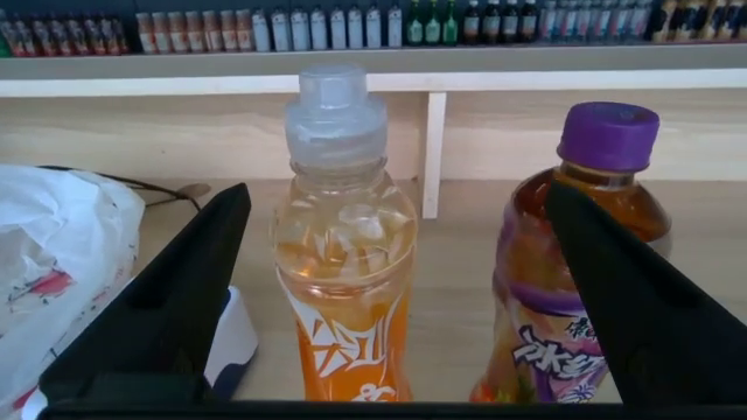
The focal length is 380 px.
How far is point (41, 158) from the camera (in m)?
0.585
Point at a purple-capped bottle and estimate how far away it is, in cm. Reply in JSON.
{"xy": [542, 296], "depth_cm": 15.1}
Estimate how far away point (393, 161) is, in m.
0.542
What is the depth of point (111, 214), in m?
0.399
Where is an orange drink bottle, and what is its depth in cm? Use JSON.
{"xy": [346, 268], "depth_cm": 14.6}
